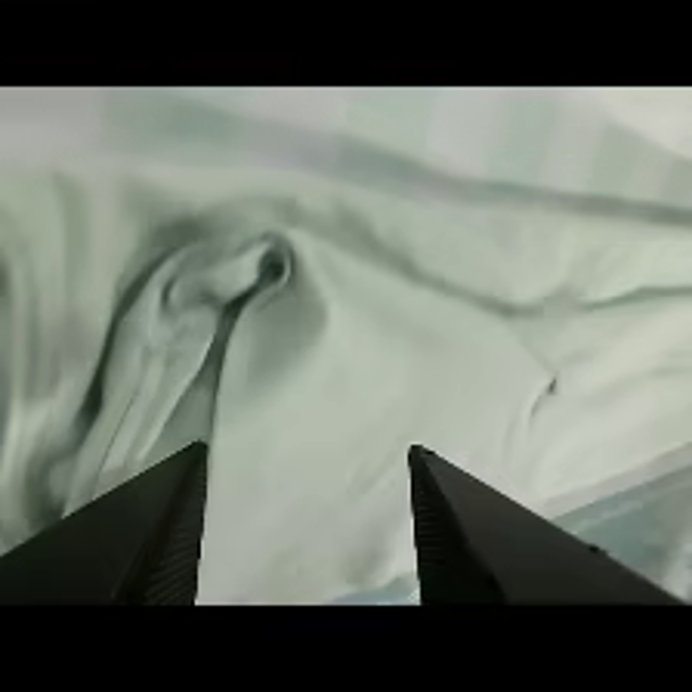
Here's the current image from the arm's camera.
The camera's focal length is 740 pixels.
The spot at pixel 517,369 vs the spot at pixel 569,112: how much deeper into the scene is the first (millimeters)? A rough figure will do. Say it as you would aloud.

fifty-five millimetres

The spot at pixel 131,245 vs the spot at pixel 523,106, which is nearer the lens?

the spot at pixel 131,245

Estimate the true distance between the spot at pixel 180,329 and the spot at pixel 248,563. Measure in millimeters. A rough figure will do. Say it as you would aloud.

one hundred fifteen millimetres

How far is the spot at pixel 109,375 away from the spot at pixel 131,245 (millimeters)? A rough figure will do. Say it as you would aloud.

forty millimetres

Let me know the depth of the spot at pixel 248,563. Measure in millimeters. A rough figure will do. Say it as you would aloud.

two hundred ninety-eight millimetres

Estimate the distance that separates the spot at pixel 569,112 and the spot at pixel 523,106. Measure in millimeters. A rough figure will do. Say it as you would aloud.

thirty-four millimetres

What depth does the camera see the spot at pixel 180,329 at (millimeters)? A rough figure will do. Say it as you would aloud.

two hundred thirty millimetres

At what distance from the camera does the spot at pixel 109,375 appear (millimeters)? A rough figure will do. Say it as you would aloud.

two hundred twenty millimetres

